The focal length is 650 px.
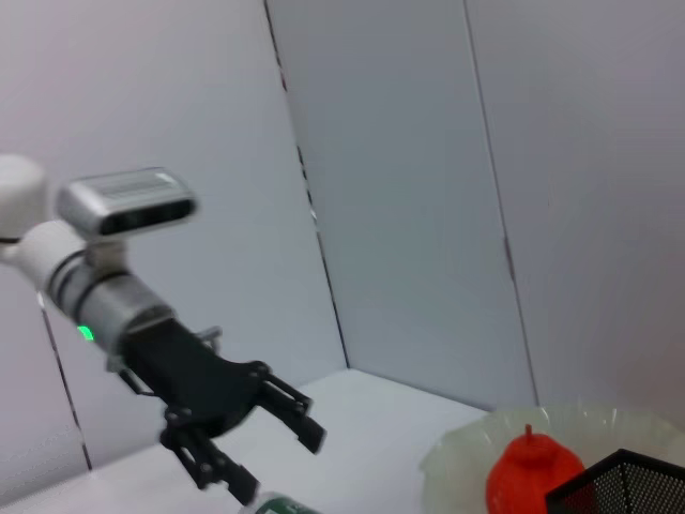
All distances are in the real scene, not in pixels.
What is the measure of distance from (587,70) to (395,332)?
0.465 metres

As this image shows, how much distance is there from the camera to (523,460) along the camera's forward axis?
531 mm

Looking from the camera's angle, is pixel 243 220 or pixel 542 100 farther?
pixel 243 220

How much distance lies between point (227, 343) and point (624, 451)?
65.0 centimetres

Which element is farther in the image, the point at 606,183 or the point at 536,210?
the point at 536,210

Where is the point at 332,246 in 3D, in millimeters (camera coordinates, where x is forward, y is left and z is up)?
(990, 27, 18)

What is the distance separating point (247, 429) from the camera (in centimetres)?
89.3

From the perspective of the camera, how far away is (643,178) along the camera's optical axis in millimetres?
531

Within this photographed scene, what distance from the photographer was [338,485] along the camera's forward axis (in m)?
0.680

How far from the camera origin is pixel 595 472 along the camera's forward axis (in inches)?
15.84

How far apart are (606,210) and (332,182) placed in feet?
1.478

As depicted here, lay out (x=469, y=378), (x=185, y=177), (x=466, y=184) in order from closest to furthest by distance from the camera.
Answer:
(x=466, y=184)
(x=469, y=378)
(x=185, y=177)

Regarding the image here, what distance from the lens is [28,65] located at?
0.817m

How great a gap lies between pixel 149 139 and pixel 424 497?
58.7cm

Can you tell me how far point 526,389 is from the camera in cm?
72.0

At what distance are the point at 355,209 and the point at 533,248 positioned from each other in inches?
12.38

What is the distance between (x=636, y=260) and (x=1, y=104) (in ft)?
2.437

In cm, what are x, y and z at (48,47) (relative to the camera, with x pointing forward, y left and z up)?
(82.6, 38.0, 26.6)

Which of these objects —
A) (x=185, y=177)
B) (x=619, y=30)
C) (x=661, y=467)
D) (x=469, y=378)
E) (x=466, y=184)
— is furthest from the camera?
(x=185, y=177)

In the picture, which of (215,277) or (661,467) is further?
(215,277)

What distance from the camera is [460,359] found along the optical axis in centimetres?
80.2

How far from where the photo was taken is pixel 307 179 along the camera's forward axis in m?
0.994

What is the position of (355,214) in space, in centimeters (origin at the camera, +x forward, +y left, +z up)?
(90.9, -0.8, 6.1)
